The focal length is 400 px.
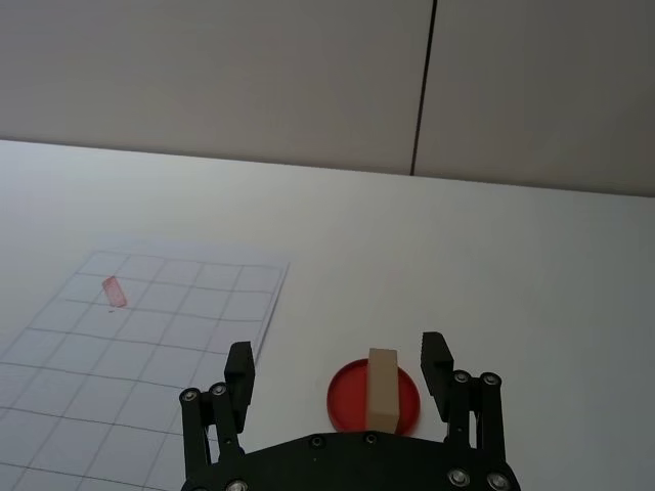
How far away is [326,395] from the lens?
0.280 meters

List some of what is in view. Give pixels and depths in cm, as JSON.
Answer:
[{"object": "stamp", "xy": [381, 389], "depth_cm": 24.2}]

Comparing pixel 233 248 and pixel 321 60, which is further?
pixel 321 60

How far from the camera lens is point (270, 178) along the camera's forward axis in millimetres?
500

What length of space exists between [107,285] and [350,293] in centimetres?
22.4

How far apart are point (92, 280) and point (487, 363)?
0.354 m

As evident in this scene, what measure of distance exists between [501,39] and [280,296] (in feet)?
1.081

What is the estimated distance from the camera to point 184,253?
0.403 metres

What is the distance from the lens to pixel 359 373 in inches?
11.66

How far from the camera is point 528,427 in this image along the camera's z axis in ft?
0.897

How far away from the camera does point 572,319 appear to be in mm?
343

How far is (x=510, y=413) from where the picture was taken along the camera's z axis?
28.1cm

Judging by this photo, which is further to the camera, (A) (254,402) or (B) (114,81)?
(B) (114,81)

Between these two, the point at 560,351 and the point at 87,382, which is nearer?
the point at 87,382

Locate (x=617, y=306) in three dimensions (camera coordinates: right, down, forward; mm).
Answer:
(259, 54, 353)

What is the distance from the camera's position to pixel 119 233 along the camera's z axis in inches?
16.74

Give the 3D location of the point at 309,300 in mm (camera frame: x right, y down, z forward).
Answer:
(-14, 48, 359)

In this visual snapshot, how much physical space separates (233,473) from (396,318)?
0.255 meters
